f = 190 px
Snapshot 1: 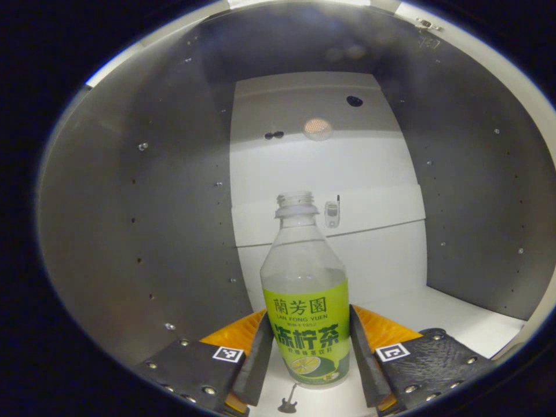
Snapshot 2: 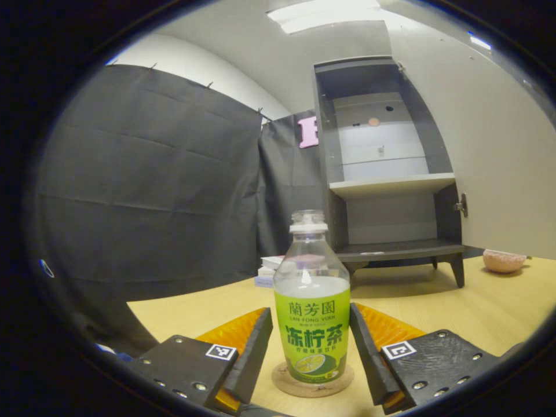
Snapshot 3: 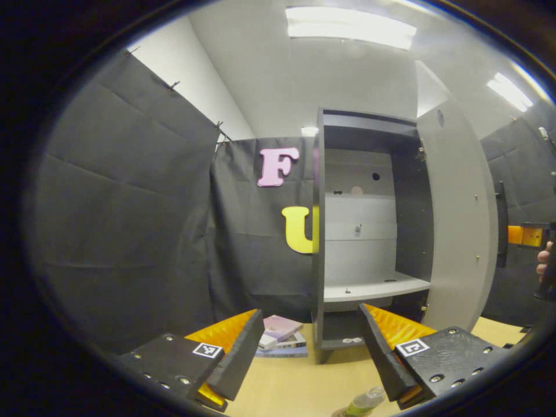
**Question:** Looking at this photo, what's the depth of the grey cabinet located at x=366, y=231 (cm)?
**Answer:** 75.3

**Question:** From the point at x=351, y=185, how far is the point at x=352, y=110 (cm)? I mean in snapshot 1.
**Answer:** 21.5

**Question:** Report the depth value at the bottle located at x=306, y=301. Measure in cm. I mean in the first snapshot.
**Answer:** 8.8

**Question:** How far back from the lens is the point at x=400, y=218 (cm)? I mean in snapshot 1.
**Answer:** 31.2

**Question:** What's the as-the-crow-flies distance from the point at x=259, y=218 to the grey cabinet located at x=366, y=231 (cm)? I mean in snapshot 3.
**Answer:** 69.9

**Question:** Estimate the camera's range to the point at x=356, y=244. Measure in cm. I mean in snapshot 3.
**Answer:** 74.9

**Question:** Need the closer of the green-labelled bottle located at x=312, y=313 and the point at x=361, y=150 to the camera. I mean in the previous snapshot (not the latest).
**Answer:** green-labelled bottle located at x=312, y=313

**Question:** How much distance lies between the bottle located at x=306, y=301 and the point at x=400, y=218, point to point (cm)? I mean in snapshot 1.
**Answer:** 32.2

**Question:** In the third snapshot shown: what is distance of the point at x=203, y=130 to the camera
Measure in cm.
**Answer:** 130.4

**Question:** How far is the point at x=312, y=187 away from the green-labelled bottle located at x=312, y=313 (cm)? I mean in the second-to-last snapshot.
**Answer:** 117.6

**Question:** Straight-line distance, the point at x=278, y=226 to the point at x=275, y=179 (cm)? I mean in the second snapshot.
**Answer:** 40.2

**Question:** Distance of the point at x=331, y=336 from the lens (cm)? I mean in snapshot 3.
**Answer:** 50.9

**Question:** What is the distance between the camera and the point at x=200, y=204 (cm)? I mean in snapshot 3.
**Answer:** 122.7

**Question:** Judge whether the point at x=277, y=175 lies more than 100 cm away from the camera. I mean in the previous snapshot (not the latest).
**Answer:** Yes.

